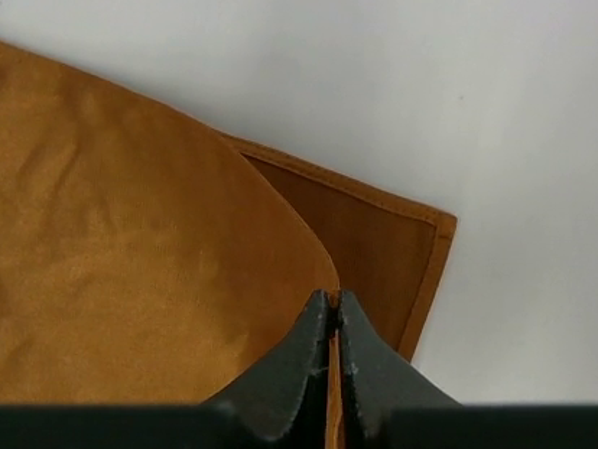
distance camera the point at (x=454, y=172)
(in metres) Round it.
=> 0.26
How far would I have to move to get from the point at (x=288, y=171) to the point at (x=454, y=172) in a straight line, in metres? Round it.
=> 0.08
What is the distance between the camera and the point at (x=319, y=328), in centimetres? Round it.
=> 11
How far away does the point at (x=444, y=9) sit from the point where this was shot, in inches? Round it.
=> 10
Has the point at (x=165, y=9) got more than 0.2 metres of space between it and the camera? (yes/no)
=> yes
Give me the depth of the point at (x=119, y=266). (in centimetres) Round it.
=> 26
